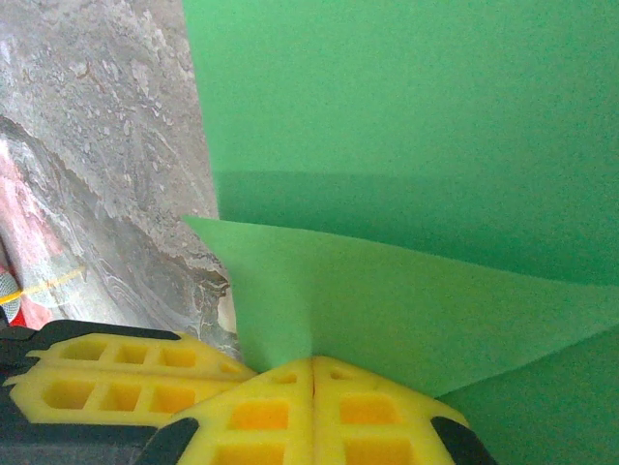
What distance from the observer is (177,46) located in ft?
0.307

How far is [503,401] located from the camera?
0.065 m

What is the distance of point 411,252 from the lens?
67 mm

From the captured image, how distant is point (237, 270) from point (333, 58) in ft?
0.195

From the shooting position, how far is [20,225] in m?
0.266

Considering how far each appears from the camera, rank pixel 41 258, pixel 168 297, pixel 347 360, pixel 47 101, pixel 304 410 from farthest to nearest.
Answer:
pixel 41 258 → pixel 47 101 → pixel 168 297 → pixel 347 360 → pixel 304 410

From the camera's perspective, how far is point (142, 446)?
0.077m

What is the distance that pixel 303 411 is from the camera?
0.216ft

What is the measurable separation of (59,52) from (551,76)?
0.162 metres

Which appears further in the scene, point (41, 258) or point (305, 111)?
point (41, 258)

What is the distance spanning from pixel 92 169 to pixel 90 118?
0.022m

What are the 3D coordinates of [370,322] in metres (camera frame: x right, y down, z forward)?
(0.012, 0.018, 0.078)

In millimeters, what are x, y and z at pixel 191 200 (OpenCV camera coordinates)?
(-35, -10, 110)

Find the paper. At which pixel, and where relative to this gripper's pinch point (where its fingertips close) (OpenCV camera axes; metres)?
(406, 116), offset (0.014, -0.054, -0.032)

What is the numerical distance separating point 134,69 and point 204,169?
3.9 cm

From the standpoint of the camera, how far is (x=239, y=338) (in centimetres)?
11.3

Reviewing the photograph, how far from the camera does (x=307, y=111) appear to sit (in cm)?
7.4

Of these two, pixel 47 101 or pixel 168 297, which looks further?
pixel 47 101
